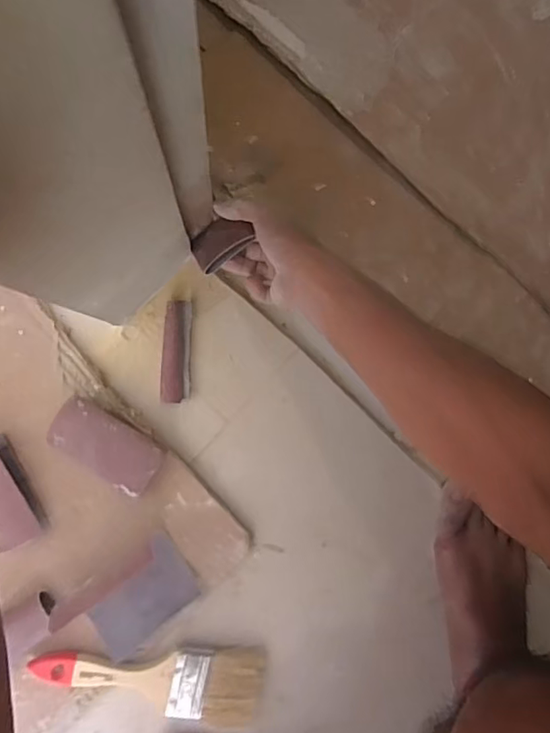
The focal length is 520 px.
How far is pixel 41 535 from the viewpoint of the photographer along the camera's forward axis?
1.666 ft

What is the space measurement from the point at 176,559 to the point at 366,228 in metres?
0.385

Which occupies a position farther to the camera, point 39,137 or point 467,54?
point 467,54

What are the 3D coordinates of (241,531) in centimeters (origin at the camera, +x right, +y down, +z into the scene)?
(-3.1, 15.8, 52.5)

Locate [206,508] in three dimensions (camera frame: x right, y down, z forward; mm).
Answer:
(-66, 135, 522)

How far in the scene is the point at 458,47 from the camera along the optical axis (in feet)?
1.754

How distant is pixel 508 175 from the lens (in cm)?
54.8

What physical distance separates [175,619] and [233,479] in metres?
0.136

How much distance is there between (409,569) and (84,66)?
0.541 meters

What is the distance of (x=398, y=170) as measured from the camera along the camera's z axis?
533mm

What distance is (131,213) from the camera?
0.945ft

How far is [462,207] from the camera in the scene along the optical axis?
0.538 m

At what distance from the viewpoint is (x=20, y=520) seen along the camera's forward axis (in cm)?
50.3

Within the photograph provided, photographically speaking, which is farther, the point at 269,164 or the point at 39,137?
the point at 269,164

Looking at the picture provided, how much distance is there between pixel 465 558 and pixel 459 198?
1.205ft

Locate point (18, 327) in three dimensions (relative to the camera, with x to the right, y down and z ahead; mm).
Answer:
(-243, -39, 500)

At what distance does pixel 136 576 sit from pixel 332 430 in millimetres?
229

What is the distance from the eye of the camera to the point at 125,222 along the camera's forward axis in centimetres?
29.1

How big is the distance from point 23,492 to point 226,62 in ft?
1.545

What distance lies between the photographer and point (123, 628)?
509 mm

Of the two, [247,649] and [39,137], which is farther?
[247,649]
